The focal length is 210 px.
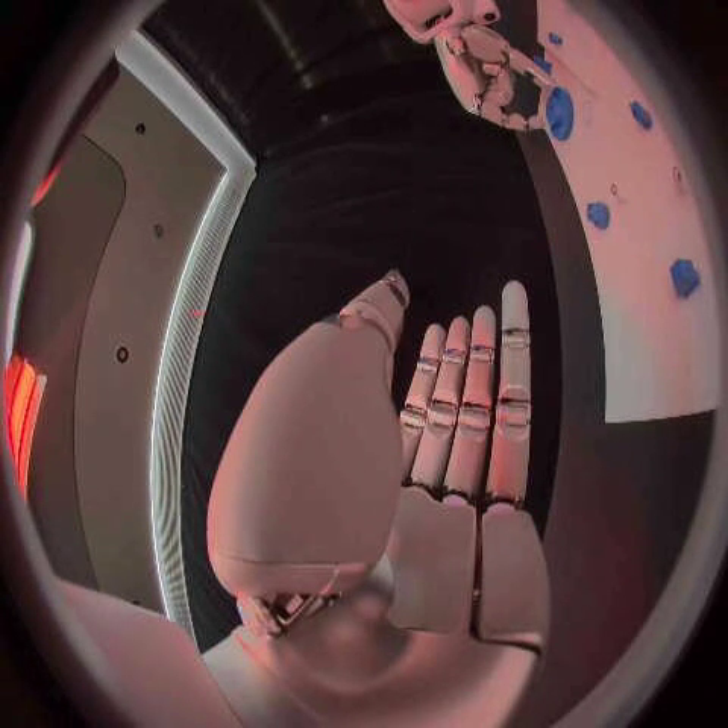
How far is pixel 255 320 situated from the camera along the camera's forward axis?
80.8 centimetres

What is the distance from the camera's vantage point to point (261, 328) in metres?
0.783

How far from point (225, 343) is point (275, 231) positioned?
520 millimetres

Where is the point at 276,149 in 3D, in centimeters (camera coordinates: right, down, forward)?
(-68.2, -129.6, 110.9)

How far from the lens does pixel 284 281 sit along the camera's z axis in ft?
2.586

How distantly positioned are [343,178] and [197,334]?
1080 mm

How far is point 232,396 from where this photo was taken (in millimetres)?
779

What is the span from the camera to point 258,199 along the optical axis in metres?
1.070

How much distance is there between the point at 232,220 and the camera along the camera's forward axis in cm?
110.4

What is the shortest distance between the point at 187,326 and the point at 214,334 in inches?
9.72

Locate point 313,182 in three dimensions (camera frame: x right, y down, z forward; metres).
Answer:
(-0.285, -0.762, 0.879)

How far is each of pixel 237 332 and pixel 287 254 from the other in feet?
1.233

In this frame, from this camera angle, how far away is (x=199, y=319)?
0.980 meters

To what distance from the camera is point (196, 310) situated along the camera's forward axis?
96.1 cm

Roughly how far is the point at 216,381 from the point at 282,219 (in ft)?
2.419

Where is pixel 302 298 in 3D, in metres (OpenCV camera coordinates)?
(-0.247, -0.204, 0.732)

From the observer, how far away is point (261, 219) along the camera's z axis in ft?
3.235

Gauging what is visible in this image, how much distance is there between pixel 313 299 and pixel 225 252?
3.010 feet
